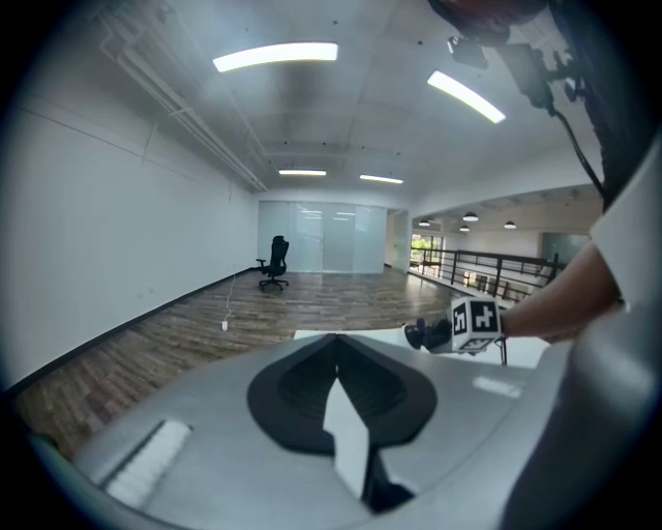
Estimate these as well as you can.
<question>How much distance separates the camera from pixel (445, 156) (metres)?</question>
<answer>3.003 metres</answer>
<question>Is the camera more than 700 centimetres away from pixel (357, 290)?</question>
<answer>No</answer>
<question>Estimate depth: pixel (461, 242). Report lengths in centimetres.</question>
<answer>394.7 centimetres</answer>
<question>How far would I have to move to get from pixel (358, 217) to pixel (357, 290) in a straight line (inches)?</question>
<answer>93.0 inches</answer>
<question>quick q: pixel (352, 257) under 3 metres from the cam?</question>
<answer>No</answer>
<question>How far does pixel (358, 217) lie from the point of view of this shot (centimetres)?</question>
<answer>451.0 centimetres</answer>
